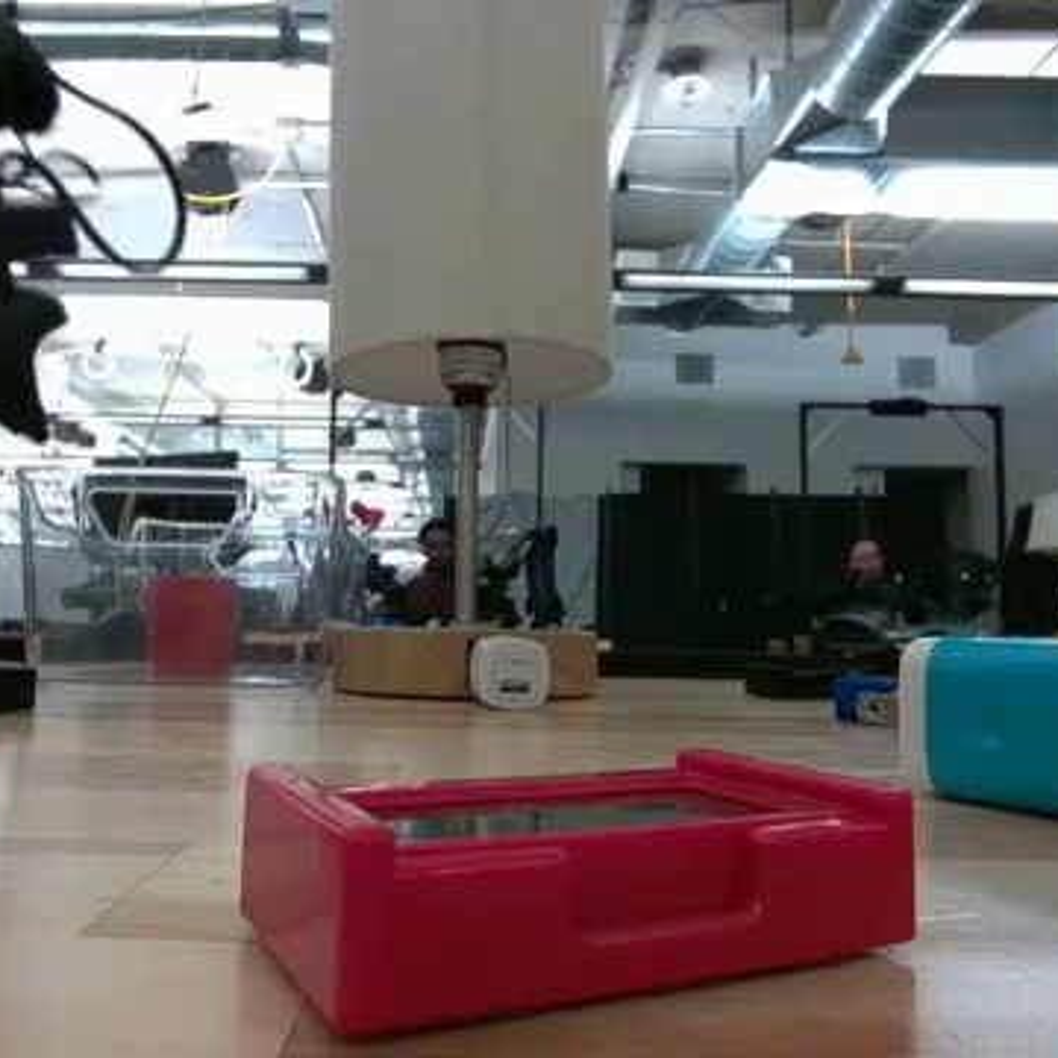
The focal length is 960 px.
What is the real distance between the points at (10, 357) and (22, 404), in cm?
8.4
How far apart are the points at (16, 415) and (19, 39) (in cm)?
20.0
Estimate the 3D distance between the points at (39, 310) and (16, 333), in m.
0.02
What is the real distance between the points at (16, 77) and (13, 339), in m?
0.15
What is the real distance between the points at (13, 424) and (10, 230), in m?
0.11
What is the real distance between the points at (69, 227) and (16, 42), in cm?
9.5
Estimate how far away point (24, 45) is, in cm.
50.7
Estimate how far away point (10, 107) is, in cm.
51.2
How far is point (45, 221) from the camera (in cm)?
53.9
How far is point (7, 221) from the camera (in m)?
0.53
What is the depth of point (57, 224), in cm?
54.5
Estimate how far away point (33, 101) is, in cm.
52.1
